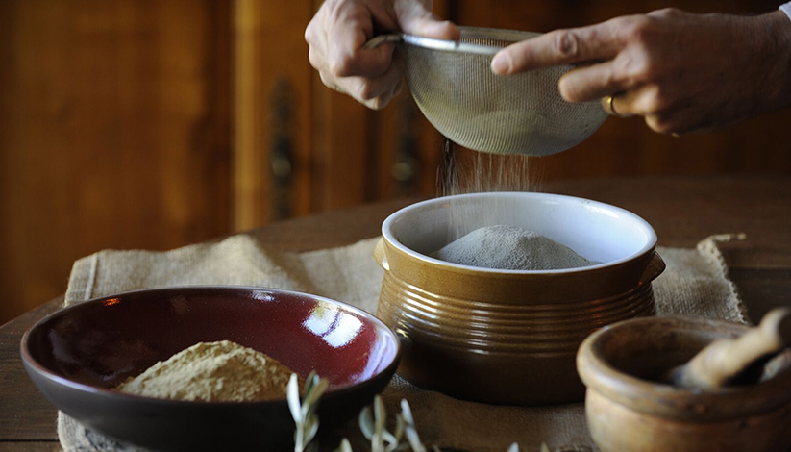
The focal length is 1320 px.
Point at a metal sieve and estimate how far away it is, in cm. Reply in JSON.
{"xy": [491, 94], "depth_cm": 109.1}
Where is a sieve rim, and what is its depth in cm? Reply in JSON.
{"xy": [459, 44], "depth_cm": 106.0}
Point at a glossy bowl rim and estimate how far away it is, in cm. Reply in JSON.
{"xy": [155, 400], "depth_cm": 85.5}
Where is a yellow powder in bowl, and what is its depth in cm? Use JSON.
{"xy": [212, 375], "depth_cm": 90.8}
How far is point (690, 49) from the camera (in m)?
1.025
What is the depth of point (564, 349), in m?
0.980
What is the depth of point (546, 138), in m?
1.137
